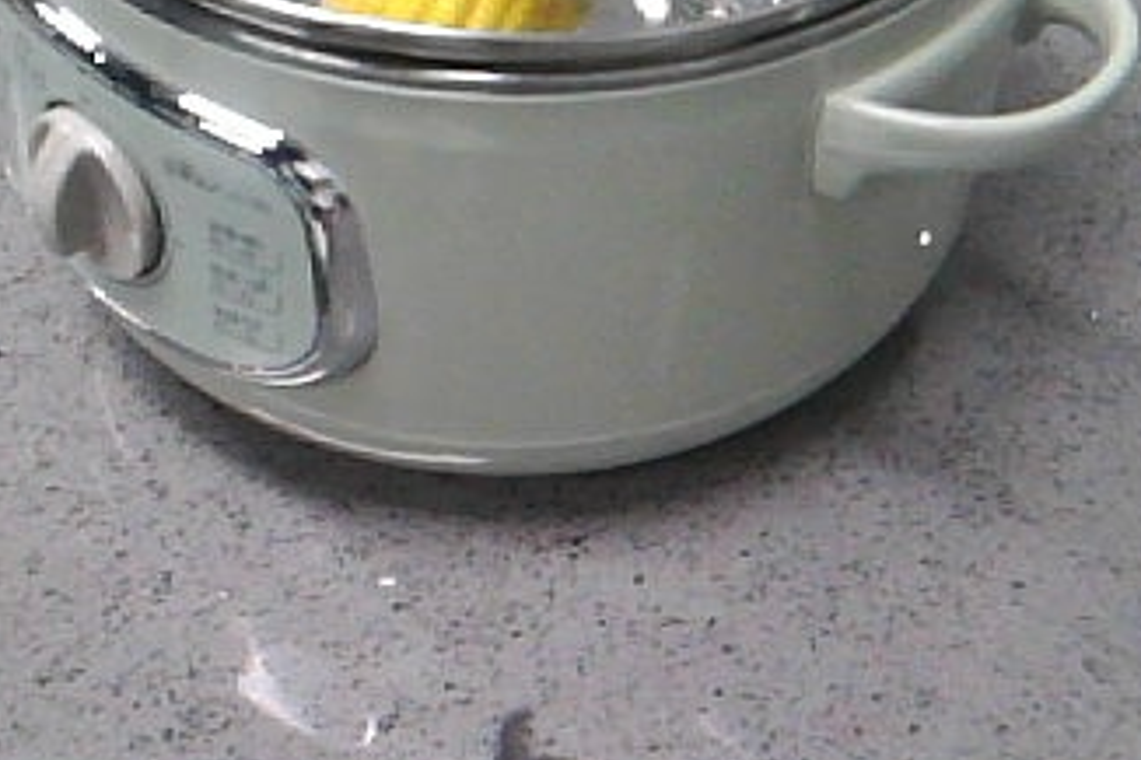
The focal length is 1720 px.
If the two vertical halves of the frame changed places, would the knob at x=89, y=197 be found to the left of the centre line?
No
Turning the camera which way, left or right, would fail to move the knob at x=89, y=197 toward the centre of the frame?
Right
